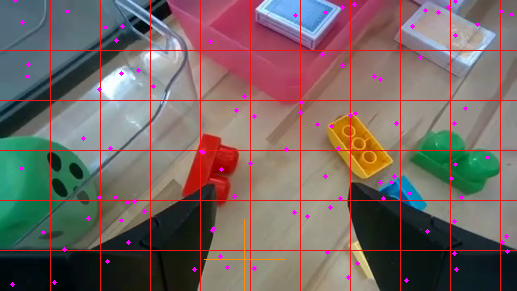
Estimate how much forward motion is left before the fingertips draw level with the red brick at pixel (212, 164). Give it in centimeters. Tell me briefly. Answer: 12.7 cm forward.
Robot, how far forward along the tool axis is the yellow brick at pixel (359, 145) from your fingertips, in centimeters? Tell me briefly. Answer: 15.0 cm in the pointing direction.
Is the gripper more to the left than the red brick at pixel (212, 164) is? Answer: no
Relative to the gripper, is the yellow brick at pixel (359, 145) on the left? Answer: no
